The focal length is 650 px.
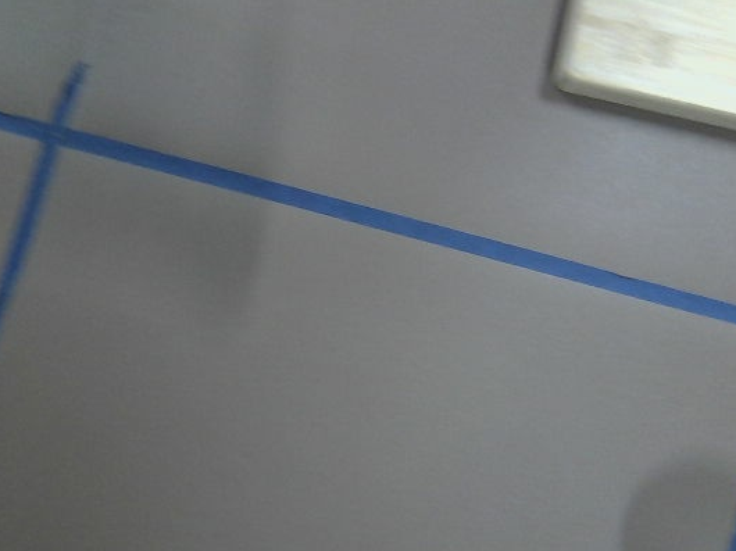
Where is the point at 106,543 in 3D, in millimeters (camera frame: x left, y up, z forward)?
(132, -135, 317)

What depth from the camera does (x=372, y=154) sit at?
0.339 m

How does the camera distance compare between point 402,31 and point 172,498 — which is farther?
point 402,31

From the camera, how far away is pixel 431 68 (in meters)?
0.344

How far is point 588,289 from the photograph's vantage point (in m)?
0.340

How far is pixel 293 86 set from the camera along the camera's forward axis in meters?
0.340

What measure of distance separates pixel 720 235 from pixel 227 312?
0.856ft

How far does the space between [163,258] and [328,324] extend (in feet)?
0.299

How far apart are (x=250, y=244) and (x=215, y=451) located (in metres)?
0.107

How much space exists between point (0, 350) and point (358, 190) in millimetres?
200

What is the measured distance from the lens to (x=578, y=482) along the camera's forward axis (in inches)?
13.08

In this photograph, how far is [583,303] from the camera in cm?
33.9

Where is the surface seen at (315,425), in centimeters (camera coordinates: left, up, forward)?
(2.7, -7.7, 32.7)

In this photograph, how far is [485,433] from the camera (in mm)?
331

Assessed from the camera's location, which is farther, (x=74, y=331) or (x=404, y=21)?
(x=404, y=21)

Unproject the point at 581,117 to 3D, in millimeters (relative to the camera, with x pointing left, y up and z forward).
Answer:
(-112, 83, 346)

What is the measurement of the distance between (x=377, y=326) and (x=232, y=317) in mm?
74

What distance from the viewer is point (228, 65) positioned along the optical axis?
339 mm

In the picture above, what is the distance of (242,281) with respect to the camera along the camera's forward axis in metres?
0.331

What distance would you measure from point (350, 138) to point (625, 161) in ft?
0.475

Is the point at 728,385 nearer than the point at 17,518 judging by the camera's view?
No
